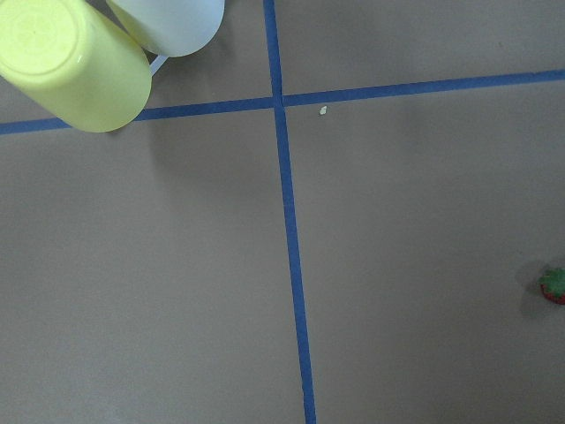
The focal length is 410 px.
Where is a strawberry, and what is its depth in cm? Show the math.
Pixel: (552, 283)
Endpoints: (551, 268), (551, 300)
Size in pixels = 300 - 268 = 32 px
True size: about 2.8 cm
Distance = focal length * true size / size in pixels = 410 * 2.8 / 32 = 35.9 cm
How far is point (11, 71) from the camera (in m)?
0.203
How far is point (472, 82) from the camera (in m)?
0.368
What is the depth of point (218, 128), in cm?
36.3
